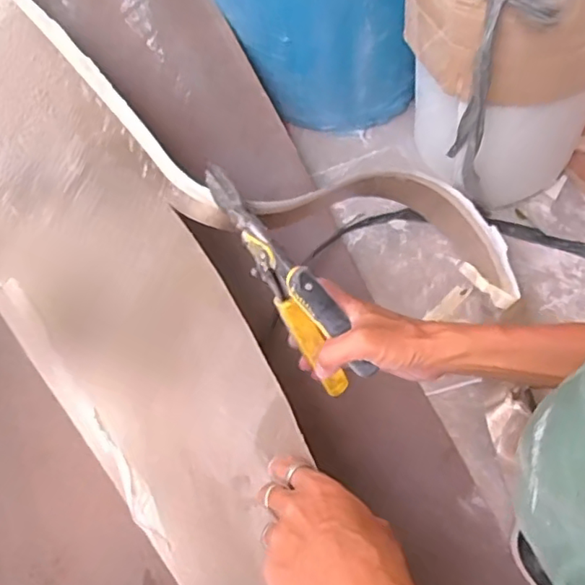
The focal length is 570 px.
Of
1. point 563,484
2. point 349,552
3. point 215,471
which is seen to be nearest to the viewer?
point 563,484

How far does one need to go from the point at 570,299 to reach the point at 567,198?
0.488ft

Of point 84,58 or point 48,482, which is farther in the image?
point 84,58

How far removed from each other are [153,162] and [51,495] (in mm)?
362

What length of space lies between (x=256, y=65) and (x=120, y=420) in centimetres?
48.5

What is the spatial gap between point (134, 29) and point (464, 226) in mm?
531

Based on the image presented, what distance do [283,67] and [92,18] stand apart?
31.2 centimetres

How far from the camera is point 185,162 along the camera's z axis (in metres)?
0.741

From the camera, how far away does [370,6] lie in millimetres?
660

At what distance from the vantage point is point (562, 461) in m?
0.228

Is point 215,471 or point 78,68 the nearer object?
point 215,471

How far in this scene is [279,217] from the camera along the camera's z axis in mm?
598

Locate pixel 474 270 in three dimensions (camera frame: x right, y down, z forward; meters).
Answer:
(0.213, -0.026, 0.671)

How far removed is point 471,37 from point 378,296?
0.292 metres

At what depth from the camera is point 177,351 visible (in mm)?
566

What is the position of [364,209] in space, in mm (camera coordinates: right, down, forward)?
(96, -111, 761)

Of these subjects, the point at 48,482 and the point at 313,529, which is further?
the point at 48,482

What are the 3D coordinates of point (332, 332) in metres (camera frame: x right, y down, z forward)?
(0.033, 0.033, 0.466)

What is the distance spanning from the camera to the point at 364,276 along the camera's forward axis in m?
0.696

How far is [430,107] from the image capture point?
2.308 ft

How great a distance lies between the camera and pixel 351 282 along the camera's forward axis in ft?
2.243

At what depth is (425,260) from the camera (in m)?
0.722

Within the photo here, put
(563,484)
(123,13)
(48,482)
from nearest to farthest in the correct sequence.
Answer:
(563,484), (48,482), (123,13)
